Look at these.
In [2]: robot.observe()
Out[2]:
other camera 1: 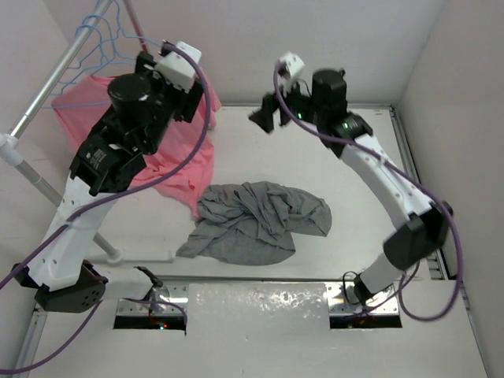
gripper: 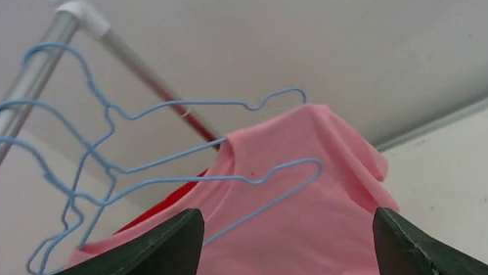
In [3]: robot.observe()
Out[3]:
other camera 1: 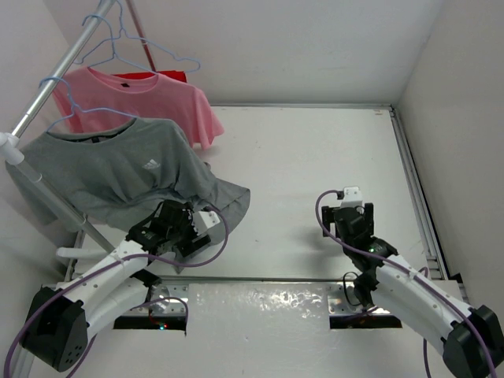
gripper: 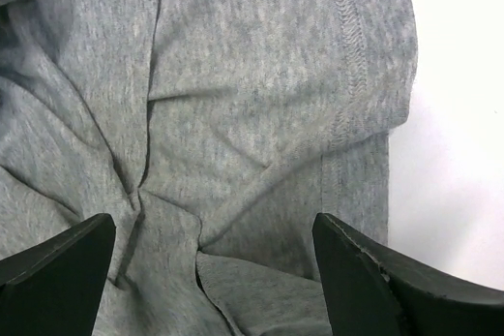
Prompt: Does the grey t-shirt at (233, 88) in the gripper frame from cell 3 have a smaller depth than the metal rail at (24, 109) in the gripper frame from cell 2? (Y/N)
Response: Y

